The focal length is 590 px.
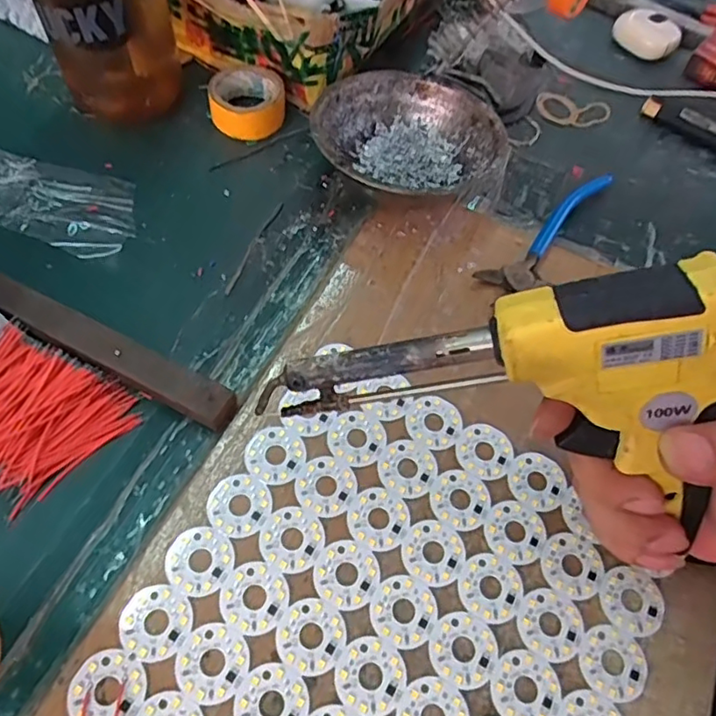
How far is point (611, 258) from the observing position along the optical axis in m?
0.399

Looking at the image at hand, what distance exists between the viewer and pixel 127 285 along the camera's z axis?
1.160ft

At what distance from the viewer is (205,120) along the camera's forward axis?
17.12 inches

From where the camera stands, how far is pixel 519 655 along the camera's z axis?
0.874 feet

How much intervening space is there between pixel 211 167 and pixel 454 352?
0.880 feet

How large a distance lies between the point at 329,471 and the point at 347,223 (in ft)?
0.576

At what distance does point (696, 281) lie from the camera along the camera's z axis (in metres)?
0.195

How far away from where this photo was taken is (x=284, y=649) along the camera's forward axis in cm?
25.9

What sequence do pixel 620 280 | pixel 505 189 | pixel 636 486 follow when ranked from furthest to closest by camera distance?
pixel 505 189, pixel 636 486, pixel 620 280

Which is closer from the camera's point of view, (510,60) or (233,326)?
(233,326)

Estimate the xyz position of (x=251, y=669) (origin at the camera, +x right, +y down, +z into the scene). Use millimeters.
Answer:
(-46, 135, 254)

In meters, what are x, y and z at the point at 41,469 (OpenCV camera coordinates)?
(-0.156, 0.055, 0.288)

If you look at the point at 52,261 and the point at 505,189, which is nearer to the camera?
the point at 52,261

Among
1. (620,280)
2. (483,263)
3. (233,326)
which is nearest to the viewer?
(620,280)

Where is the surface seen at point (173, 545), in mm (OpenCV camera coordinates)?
(-87, 89, 277)

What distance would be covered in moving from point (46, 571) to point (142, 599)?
0.049 m

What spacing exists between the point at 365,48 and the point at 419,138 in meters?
0.079

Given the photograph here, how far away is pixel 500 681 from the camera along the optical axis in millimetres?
261

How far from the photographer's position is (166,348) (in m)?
0.333

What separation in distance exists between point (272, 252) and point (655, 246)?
264mm

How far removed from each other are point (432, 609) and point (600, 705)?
82mm

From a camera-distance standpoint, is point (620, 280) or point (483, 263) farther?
point (483, 263)

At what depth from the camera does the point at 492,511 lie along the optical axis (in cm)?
29.9
